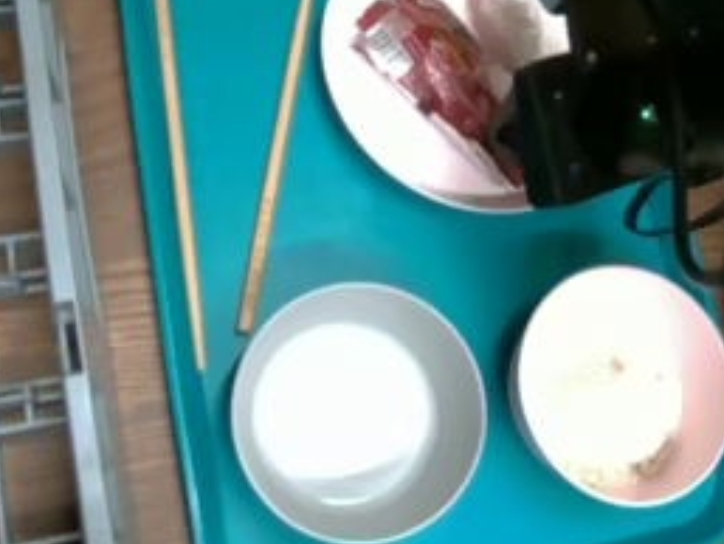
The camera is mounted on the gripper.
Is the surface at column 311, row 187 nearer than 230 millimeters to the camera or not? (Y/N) N
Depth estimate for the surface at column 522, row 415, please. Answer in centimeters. Somewhere near 45.1 centimeters.
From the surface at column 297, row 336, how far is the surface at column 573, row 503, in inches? The distance is about 6.7 inches.
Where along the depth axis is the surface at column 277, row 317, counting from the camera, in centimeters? 43.2 centimeters or so.
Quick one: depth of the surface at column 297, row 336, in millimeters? Close to 466 millimeters.
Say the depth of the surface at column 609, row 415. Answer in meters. The depth is 0.486 meters.
